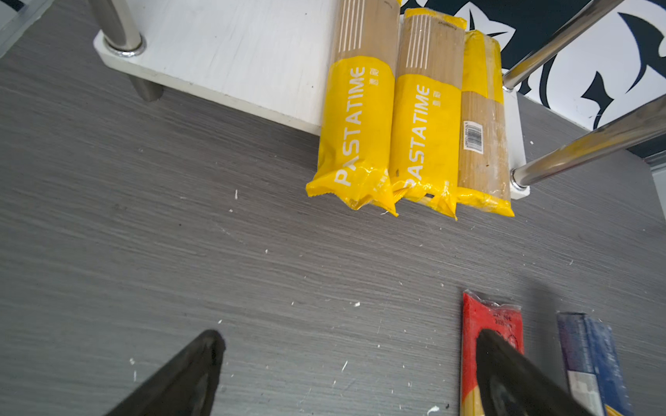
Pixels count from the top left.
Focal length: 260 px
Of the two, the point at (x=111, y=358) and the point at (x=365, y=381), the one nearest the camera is the point at (x=111, y=358).
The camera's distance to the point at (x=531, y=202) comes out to 44 cm.
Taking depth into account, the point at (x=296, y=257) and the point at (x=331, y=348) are 10 cm apart.
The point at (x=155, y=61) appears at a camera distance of 24 cm.
